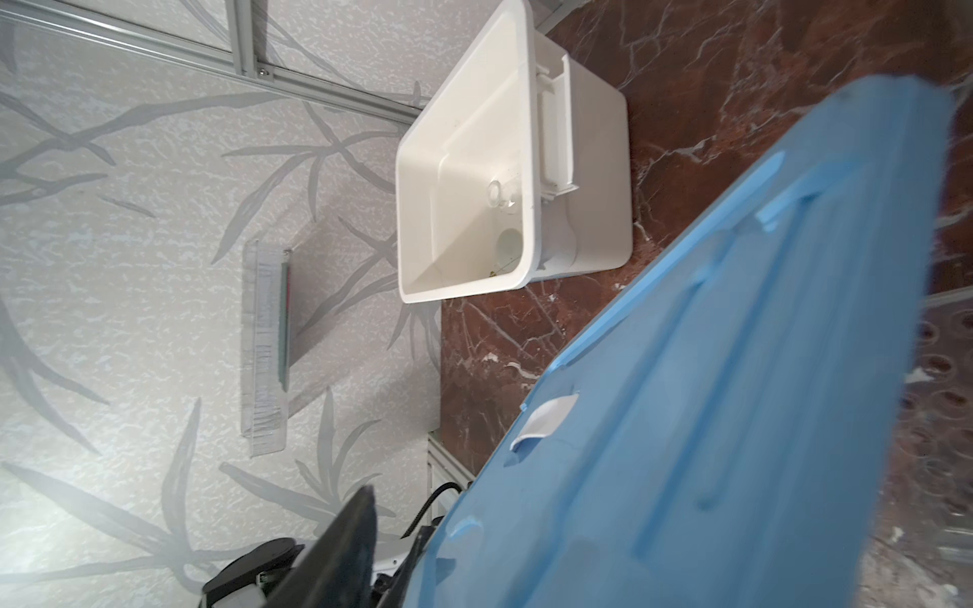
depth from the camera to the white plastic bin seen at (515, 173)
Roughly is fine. The white plastic bin seen at (515, 173) appears at a camera distance of 0.57 meters.
